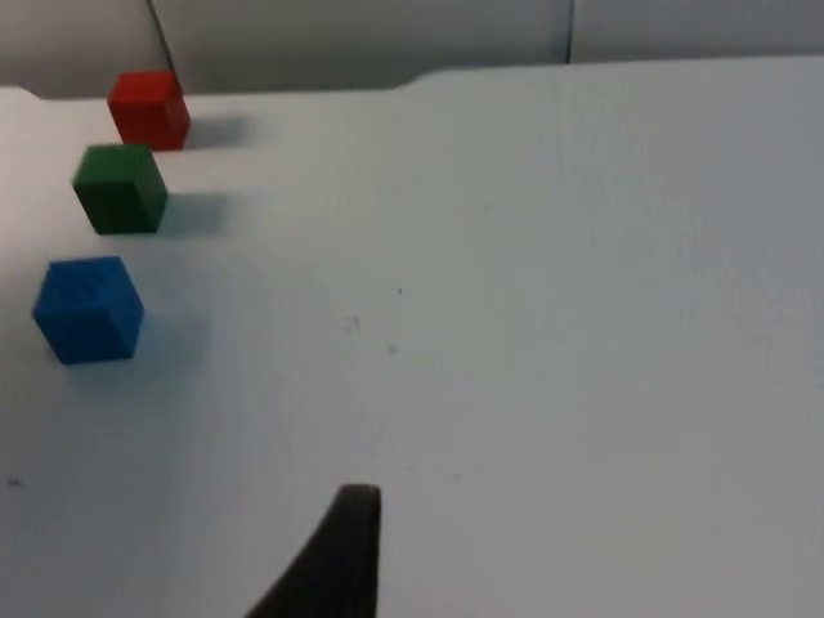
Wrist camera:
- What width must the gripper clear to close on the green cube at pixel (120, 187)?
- 7.1 centimetres
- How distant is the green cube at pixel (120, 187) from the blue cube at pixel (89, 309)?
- 13.4 centimetres
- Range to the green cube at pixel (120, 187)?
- 60.5 centimetres
